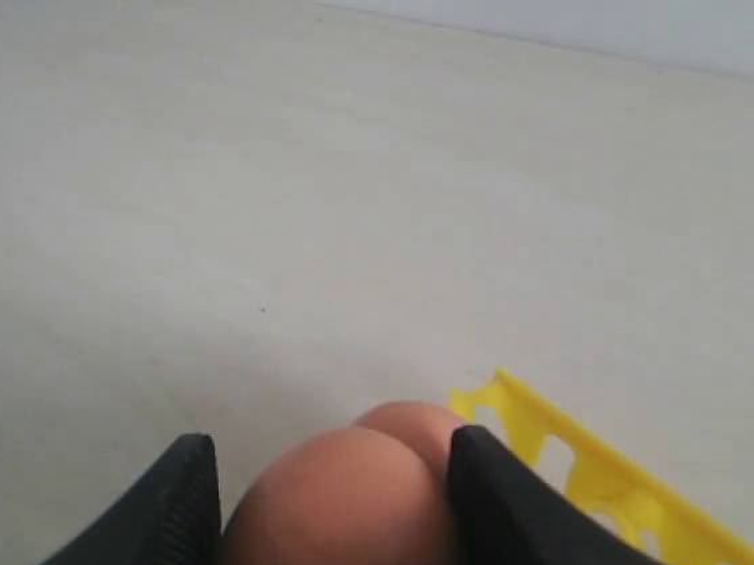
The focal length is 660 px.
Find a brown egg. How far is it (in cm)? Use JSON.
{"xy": [341, 549], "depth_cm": 9.3}
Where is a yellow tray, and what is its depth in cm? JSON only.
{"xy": [607, 483], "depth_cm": 16.8}
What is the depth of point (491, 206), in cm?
29.1
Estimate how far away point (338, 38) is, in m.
0.412
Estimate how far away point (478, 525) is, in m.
0.101
